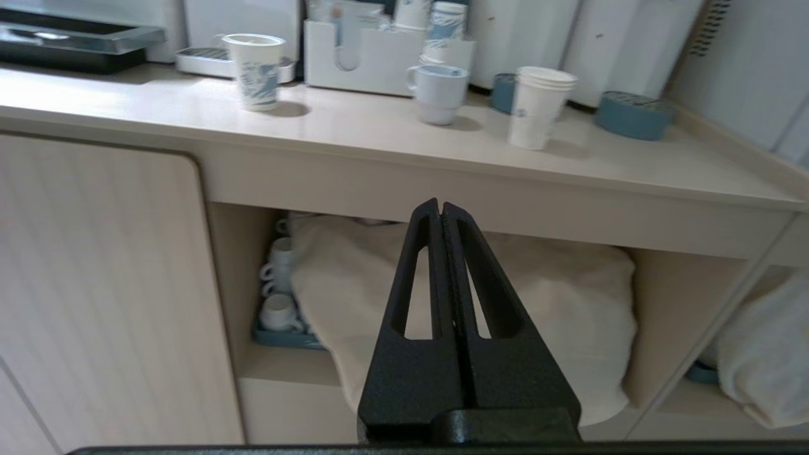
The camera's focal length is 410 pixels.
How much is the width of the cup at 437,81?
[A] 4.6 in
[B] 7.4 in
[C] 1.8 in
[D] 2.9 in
[D] 2.9 in
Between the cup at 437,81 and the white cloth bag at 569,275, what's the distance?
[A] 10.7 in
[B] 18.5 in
[B] 18.5 in
